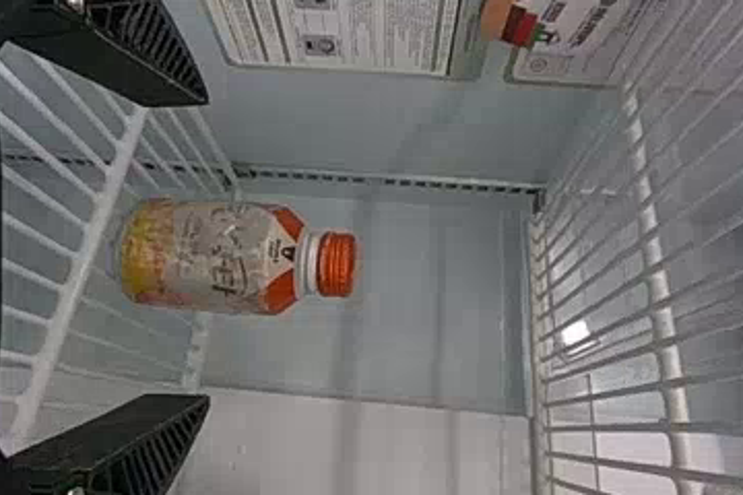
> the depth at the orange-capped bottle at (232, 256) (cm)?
23.7 cm
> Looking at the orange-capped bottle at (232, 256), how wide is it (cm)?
6.0 cm
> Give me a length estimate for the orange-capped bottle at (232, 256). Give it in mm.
126 mm
